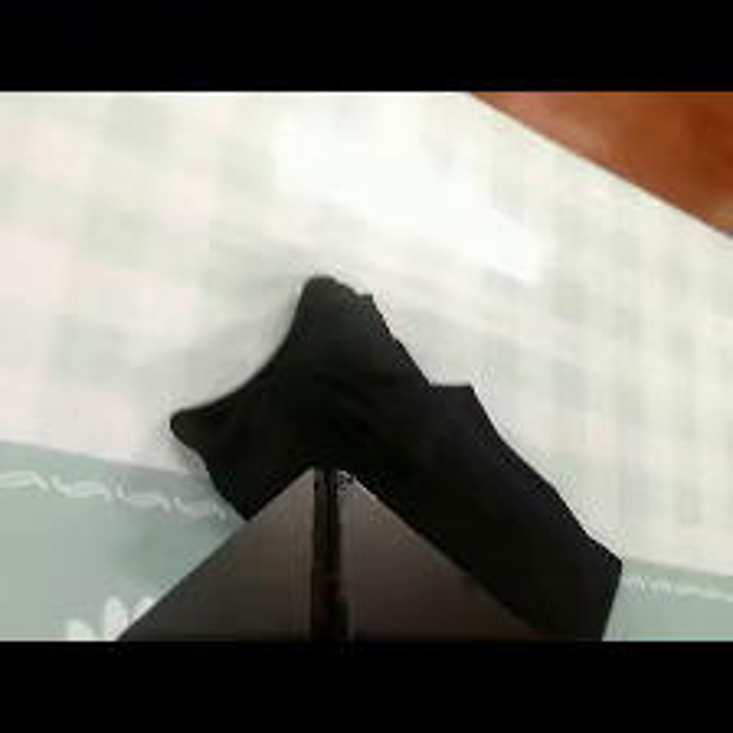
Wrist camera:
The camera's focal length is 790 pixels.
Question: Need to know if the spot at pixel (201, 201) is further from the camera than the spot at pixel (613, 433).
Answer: no

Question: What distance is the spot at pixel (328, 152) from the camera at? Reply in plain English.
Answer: Roughly 22.7 inches.

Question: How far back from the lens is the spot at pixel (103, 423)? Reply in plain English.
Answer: It's about 17.1 inches away.

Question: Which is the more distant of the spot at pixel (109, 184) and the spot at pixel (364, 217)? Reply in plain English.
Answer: It's the spot at pixel (364, 217).

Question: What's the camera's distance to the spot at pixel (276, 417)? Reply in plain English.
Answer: The depth is 19.2 inches.

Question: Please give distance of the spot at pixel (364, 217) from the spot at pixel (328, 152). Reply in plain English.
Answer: approx 2.1 inches

